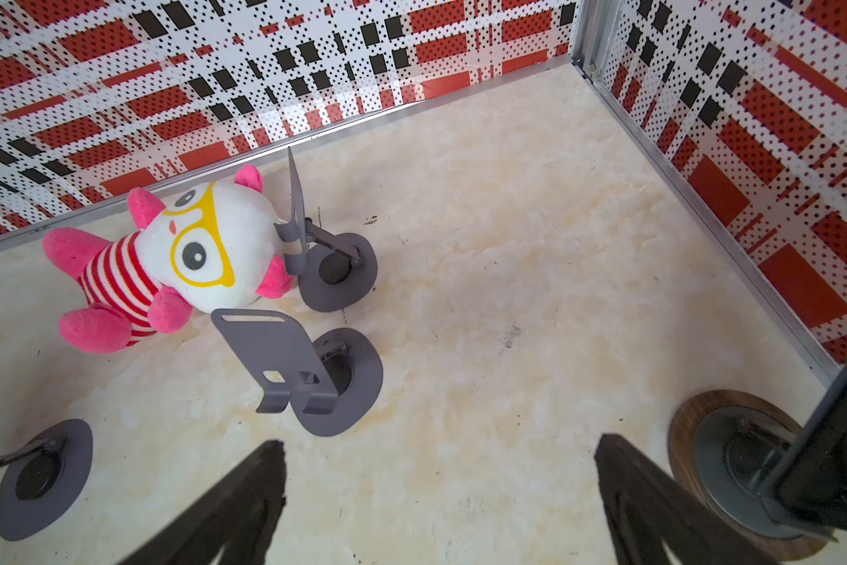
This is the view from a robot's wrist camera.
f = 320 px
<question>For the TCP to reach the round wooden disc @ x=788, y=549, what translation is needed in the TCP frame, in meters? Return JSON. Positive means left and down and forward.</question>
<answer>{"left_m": -0.213, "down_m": 0.138, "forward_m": 0.042}</answer>
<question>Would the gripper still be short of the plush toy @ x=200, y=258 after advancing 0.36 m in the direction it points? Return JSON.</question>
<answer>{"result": false}</answer>
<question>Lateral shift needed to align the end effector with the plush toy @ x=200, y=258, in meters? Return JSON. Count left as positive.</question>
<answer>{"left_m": 0.198}</answer>
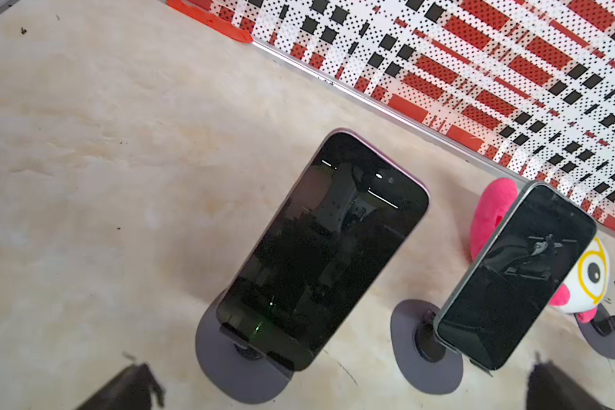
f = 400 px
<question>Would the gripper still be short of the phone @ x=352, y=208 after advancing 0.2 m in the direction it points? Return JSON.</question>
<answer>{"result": false}</answer>
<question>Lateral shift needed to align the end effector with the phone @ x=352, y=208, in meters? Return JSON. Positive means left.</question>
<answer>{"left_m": -0.010}</answer>
